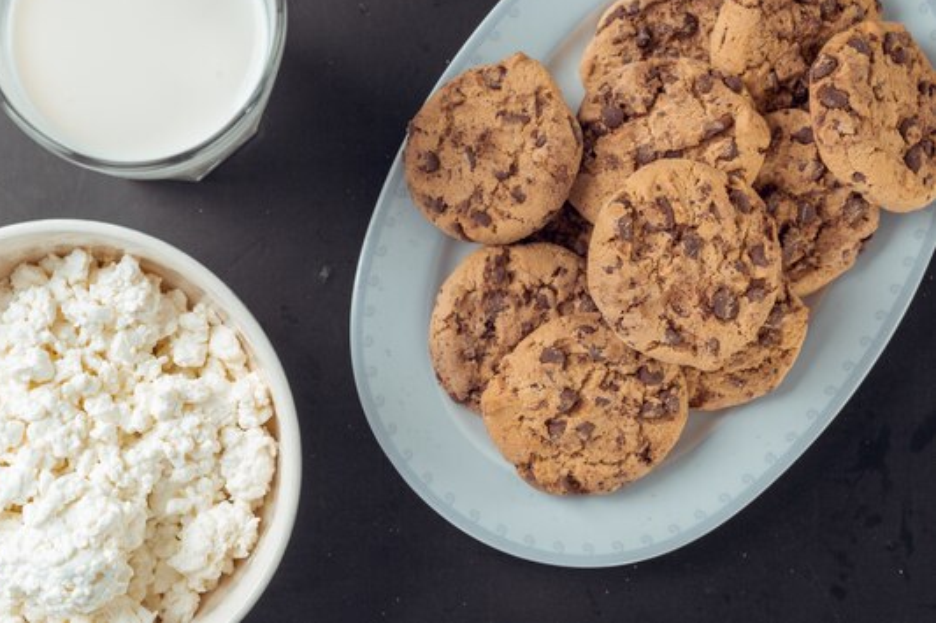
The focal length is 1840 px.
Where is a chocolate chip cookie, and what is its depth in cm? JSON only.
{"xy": [685, 264], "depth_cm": 51.9}
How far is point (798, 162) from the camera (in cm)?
53.1
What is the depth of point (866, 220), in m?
0.54
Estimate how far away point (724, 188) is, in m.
0.51
